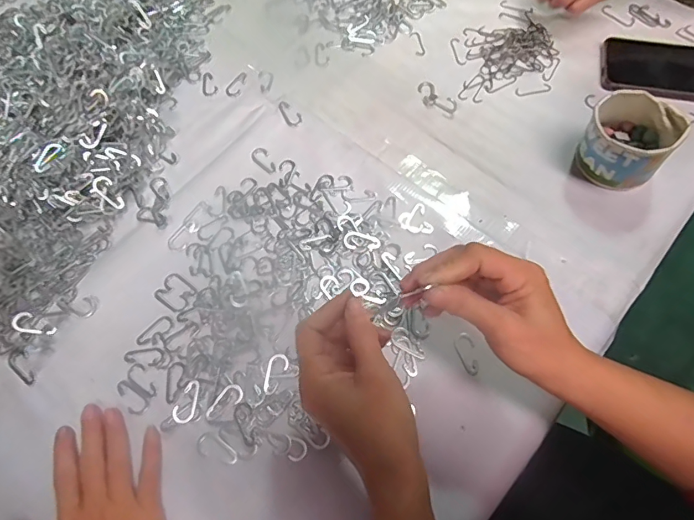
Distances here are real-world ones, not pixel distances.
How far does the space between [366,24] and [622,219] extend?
1.276 ft

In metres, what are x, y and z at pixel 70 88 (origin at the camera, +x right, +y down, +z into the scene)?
(-0.298, -0.184, 0.477)

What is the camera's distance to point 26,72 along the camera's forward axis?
486 mm

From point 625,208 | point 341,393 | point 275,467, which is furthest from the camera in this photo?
point 625,208

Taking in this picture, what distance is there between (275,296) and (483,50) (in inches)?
15.80

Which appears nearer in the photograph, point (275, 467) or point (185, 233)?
point (275, 467)

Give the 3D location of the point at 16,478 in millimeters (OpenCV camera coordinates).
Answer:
(-275, 183, 370)

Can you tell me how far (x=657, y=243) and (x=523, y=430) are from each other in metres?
0.237

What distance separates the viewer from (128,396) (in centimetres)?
39.4

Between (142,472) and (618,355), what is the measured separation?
4.212 feet

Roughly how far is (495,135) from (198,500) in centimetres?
46.5

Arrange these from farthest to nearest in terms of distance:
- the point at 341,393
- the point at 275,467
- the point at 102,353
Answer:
the point at 102,353 → the point at 275,467 → the point at 341,393

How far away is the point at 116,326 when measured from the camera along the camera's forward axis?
420 mm

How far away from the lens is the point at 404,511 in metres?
0.248

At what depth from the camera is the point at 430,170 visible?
1.586 ft

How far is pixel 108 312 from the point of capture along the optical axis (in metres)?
0.425

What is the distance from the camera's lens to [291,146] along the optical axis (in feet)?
1.646

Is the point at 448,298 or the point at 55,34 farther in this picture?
the point at 55,34

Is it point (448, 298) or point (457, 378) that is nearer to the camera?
point (448, 298)

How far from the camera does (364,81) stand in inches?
21.29

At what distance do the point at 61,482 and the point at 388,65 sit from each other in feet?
1.772

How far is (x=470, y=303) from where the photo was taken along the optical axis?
289mm

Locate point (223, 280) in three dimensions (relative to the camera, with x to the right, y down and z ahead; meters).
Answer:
(-0.122, 0.020, 0.438)
